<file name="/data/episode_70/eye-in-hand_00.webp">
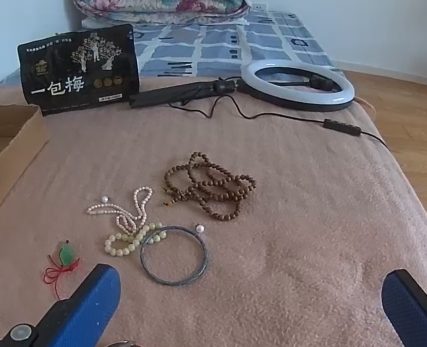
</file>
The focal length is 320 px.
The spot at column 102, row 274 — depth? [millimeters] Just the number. 102
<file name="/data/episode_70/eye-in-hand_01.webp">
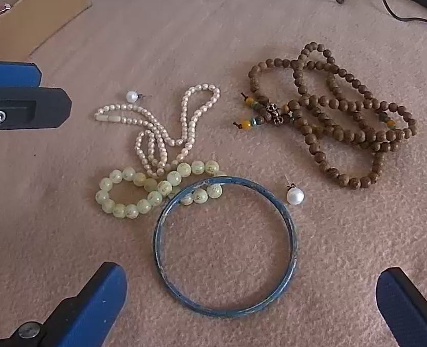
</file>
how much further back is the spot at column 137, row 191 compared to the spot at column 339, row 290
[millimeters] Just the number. 39
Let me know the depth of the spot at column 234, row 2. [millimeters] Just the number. 292
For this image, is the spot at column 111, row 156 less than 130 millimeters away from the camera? no
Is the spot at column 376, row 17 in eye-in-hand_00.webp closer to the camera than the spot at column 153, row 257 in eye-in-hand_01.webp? no
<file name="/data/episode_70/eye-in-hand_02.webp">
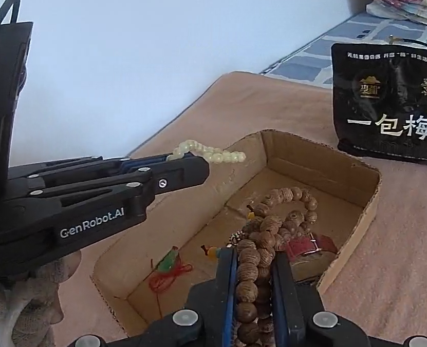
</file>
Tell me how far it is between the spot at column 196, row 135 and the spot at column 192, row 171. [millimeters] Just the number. 329
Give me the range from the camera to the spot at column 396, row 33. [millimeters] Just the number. 737
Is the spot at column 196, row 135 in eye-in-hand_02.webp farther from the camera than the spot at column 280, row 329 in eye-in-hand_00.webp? yes
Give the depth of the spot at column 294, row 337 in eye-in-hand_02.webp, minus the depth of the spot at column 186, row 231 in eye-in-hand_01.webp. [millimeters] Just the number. -87
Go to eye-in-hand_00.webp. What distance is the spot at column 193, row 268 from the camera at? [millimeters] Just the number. 313
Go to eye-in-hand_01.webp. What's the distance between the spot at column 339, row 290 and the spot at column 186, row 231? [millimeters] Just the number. 81
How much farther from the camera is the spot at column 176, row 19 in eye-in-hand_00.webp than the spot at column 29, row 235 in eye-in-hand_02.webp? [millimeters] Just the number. 1042
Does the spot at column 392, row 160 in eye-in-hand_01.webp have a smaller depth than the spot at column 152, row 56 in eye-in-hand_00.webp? yes
